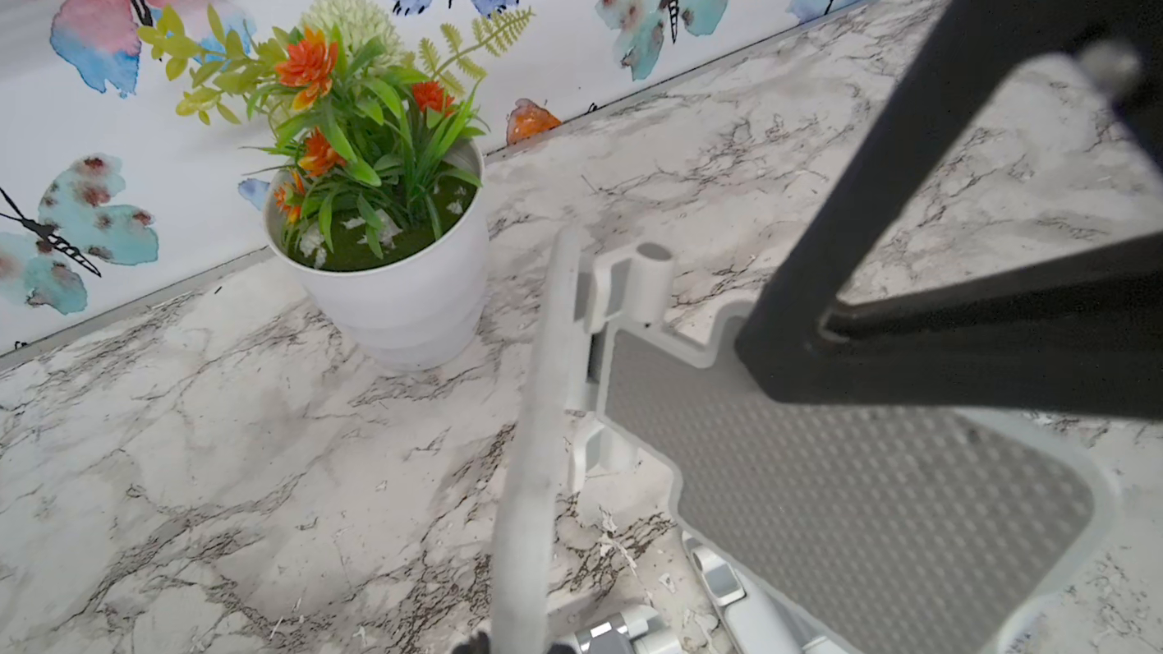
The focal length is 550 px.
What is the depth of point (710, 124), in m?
0.484
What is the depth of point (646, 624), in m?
0.271
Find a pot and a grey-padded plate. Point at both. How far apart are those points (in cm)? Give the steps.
Pot: pixel (396, 294), depth: about 29.7 cm
Grey-padded plate: pixel (857, 525), depth: about 8.5 cm
Offset in the image plane: about 12.4 cm
Depth offset = 29.7 - 8.5 = 21.2 cm
Straight-line distance = sqrt(offset in the image plane^2 + depth offset^2) = sqrt(12.4^2 + 21.2^2) = 24.6 cm
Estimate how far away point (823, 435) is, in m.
0.085
